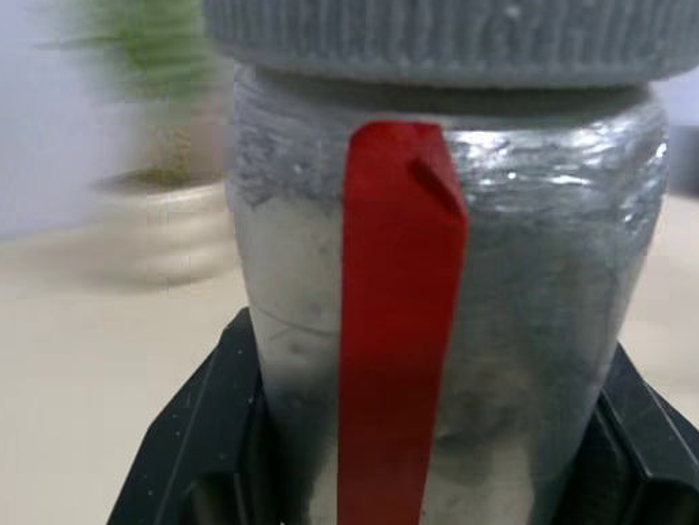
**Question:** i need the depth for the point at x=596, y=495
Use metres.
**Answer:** 0.061 metres

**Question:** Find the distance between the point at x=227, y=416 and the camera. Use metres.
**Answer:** 0.063 metres

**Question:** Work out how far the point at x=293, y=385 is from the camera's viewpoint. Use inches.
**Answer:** 2.4 inches

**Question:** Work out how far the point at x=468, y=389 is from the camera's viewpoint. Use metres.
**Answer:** 0.055 metres

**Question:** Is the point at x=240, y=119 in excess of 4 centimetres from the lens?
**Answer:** yes

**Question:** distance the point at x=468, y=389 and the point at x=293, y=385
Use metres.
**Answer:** 0.019 metres

